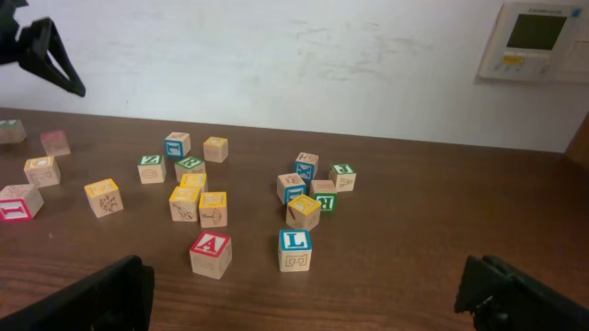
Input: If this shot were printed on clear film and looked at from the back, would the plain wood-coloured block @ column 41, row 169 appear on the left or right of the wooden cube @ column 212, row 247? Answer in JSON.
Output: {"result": "right"}
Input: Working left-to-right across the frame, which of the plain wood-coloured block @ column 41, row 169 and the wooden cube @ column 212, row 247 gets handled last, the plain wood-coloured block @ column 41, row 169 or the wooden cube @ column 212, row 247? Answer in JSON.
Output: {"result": "the wooden cube"}
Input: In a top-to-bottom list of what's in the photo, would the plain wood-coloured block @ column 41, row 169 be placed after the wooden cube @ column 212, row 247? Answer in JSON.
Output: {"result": "no"}
